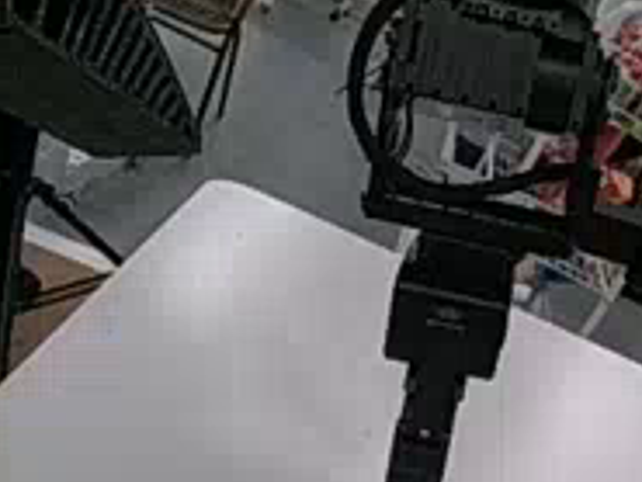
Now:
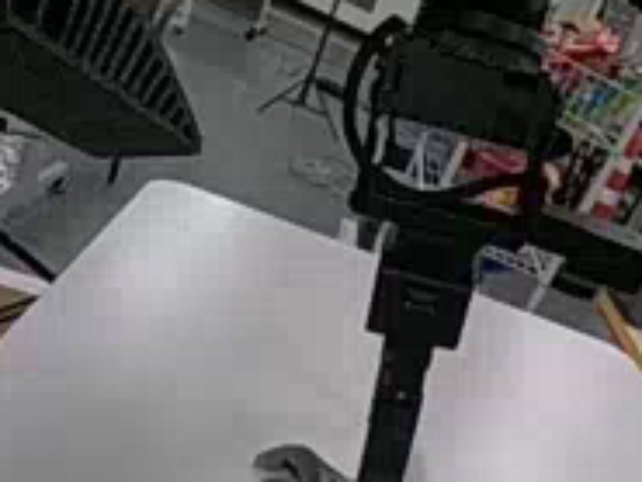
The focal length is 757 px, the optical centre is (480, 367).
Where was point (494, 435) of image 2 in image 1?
out of view
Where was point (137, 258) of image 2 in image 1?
[184, 269]
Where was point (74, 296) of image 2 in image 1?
[113, 311]
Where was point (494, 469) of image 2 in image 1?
out of view
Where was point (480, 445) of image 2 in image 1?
out of view
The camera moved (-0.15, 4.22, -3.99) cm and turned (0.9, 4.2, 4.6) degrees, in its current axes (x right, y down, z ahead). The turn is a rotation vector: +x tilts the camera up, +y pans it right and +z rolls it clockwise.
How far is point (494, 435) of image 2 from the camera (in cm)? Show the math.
In image 1: out of view, so can't triangulate
Estimated depth ≈ 63.9 cm
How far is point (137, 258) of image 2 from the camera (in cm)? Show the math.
In image 1: (184, 269)
Lens distortion: small
Corrected for the turn = (184, 269) rotated by (-0.9, -4.2, -4.6) degrees = (112, 305)
Disparity in y = 305 - 258 = 47 px
Pixels from centre = 305 - 367 = -62 px
Depth = (focal length * move down - pixels from centre * move ahead) / disparity = (757 * 4.22 - (-62) * (-3.99)) / 47 = (3194.54 - 247.38) / 47 = 2947.16 / 47 = 62.7 cm
